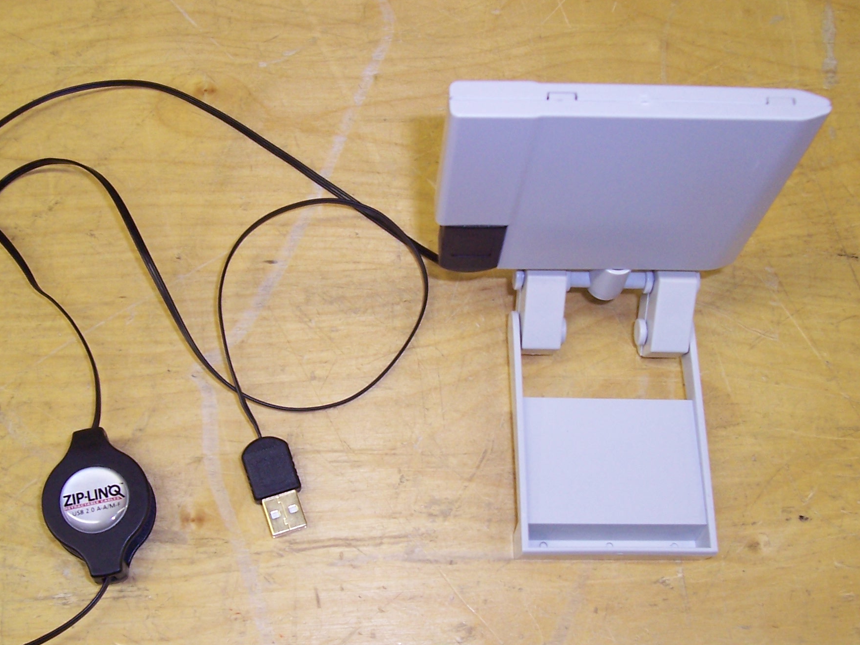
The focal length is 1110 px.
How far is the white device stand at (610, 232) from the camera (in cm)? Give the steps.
Edge pixels: (634, 83), (634, 556)
Real span ≈ 14.2 cm
Apparent span = 556 − 83 = 473 px
Depth = focal length × real span / apparent span = 1110 × 14.2 / 473 = 33.3 cm
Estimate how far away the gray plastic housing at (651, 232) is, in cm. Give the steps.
Edge pixels: (639, 85), (639, 556)
Real span ≈ 14.2 cm
Apparent span = 556 − 85 = 471 px
Depth = focal length × real span / apparent span = 1110 × 14.2 / 471 = 33.5 cm
